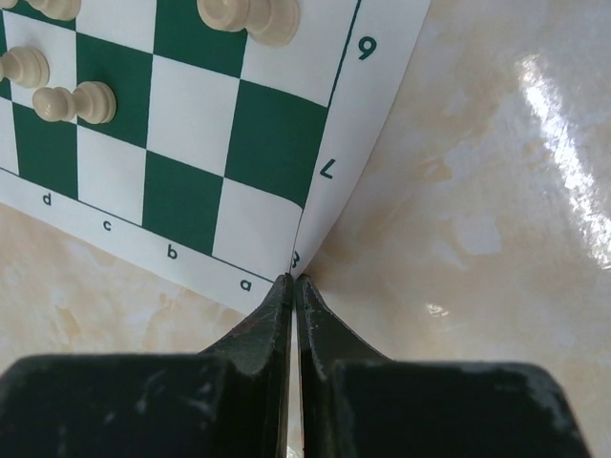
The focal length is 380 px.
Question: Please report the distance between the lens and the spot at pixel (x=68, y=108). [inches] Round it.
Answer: 6in

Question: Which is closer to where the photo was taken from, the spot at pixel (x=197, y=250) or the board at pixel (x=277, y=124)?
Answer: The board at pixel (x=277, y=124)

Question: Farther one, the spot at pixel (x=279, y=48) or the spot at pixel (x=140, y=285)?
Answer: The spot at pixel (x=140, y=285)

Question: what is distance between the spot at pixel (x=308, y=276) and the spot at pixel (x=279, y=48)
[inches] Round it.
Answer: 3in

